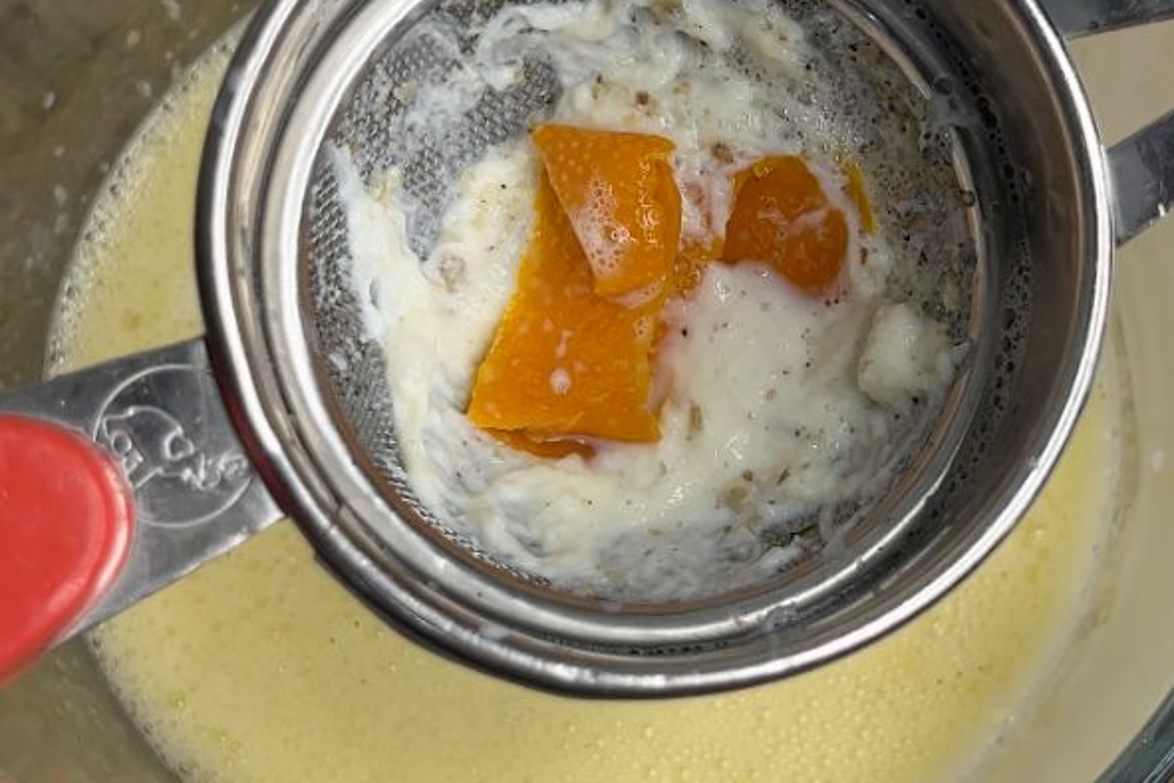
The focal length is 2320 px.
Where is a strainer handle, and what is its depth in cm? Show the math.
Location: (161, 460)
Edges: (114, 360), (205, 559)
Size in the image = √((205 − 114)² + (559 − 360)²) = 219 px
Physical size ≈ 1.8 cm
Distance = focal length × physical size ÷ size in the image = 2320 × 1.8 ÷ 219 = 19.1 cm
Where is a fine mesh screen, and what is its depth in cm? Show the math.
Location: (839, 90)
Edges: (308, 197), (988, 150)
Size in the image = √((988 − 308)² + (197 − 150)²) = 682 px
Physical size ≈ 6.7 cm
Distance = focal length × physical size ÷ size in the image = 2320 × 6.7 ÷ 682 = 22.8 cm
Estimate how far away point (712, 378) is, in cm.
22.9
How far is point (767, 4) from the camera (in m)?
0.228
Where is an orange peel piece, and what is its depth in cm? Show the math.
Location: (567, 348)
Edges: (545, 177), (577, 436)
Size in the image = √((577 − 545)² + (436 − 177)²) = 261 px
Physical size ≈ 2.5 cm
Distance = focal length × physical size ÷ size in the image = 2320 × 2.5 ÷ 261 = 22.2 cm
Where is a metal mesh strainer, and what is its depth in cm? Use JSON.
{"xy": [877, 96], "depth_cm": 22.8}
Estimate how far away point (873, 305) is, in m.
0.228
